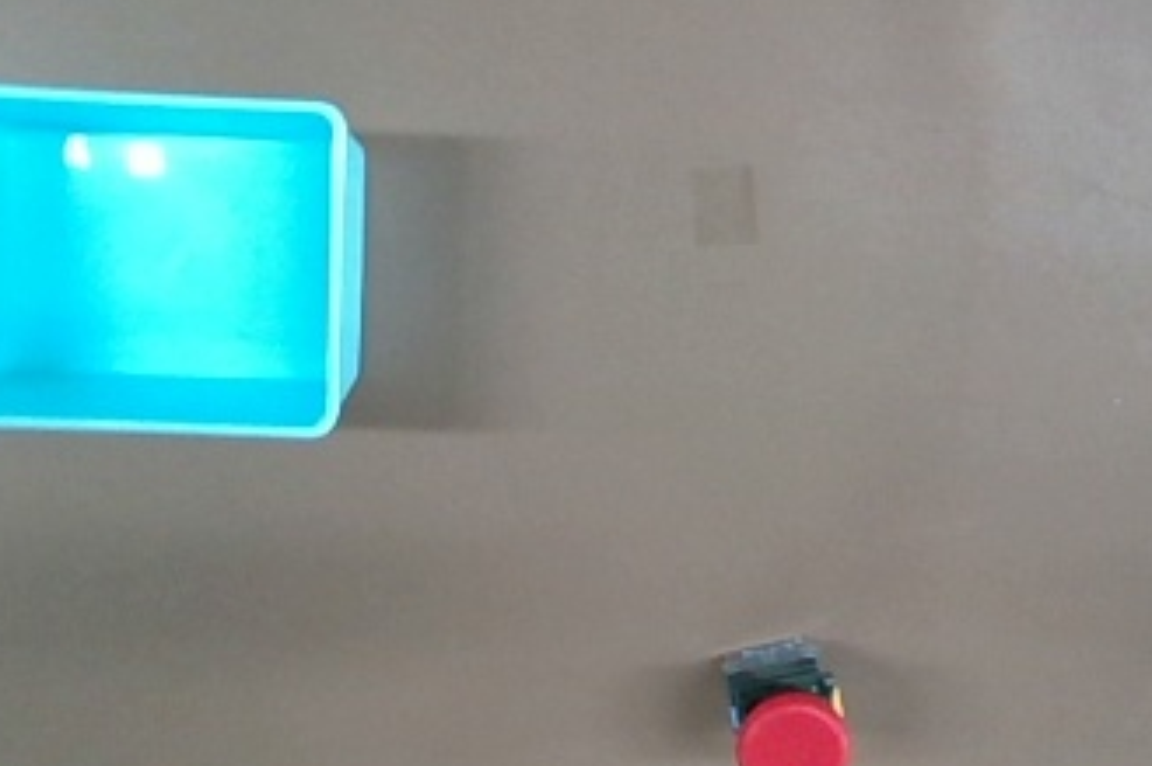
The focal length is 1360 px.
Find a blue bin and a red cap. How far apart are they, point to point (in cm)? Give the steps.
Blue bin: pixel (96, 260), depth ~ 50.0 cm
Red cap: pixel (789, 736), depth ~ 46.4 cm
Offset across the image ~ 30.4 cm
Depth offset = 50.0 - 46.4 = 3.6 cm
Straight-line distance = sqrt(offset across the image**2 + depth offset**2) = sqrt(30.4**2 + 3.6**2) = 30.6 cm
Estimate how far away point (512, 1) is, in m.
0.505
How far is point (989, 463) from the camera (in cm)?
53.5
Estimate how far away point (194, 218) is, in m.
0.502
